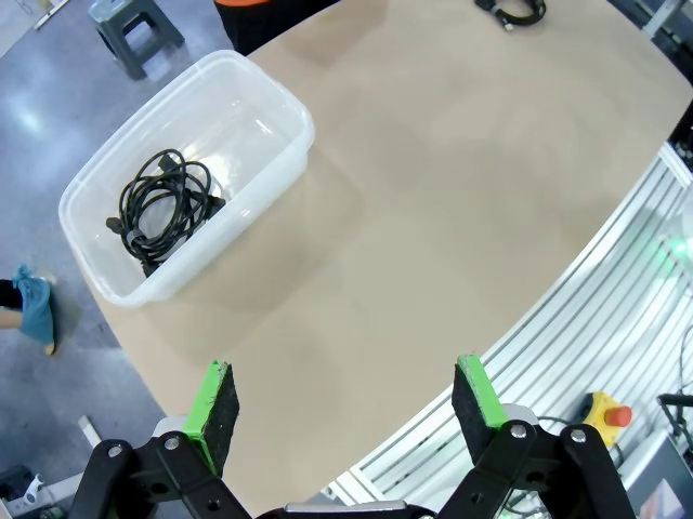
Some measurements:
The camera sees the point at (617, 418) at a depth of 50 cm.
Depth-wise, of the point at (626, 430) and the point at (312, 356), the nearer is the point at (312, 356).
Between the point at (207, 137) and the point at (10, 361), the lens is nearest to the point at (207, 137).
